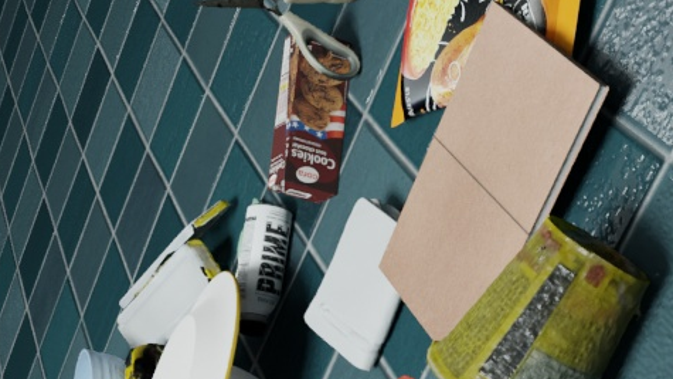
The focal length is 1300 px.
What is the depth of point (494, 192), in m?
0.85
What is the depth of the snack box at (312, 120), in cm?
112.0
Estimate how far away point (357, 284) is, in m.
0.97
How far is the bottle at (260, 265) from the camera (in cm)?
115.4
